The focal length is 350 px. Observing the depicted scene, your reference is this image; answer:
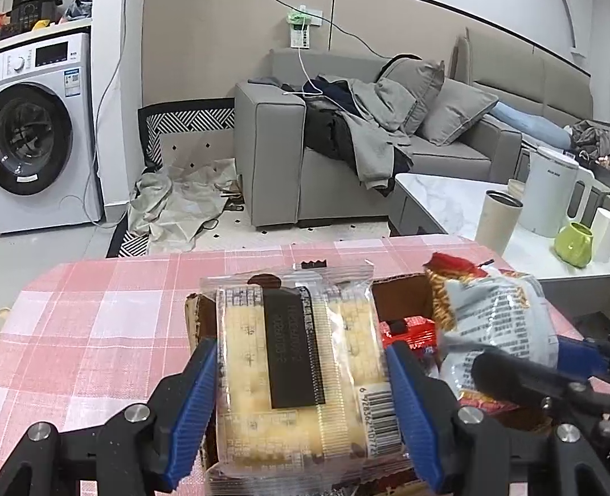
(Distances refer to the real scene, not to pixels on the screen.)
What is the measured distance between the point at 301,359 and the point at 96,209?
2.014 meters

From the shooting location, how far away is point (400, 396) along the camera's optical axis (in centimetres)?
9.8

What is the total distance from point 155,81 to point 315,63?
3.254 ft

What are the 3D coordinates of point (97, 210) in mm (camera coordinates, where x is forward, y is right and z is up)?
(1734, -1174, 219)

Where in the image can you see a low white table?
[451,199]

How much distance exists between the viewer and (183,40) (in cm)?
177.3

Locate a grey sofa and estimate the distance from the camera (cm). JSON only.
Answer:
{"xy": [312, 158], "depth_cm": 158.6}

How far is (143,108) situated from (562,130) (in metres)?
3.108

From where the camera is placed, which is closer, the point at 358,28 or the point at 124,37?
the point at 124,37

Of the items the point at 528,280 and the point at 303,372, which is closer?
the point at 303,372

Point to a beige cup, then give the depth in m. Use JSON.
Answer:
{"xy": [498, 223], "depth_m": 0.836}

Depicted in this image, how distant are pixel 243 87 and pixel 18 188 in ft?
4.641

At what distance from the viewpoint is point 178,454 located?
0.068 m

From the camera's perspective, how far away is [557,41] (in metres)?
2.338

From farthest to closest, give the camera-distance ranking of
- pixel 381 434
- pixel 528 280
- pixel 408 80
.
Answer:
pixel 408 80, pixel 528 280, pixel 381 434

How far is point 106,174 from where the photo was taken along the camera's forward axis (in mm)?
1643

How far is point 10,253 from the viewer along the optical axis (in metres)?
1.489

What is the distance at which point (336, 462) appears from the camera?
99 mm

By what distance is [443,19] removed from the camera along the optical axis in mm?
2054

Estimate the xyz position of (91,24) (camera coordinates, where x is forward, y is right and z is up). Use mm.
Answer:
(1214, -1039, 1102)
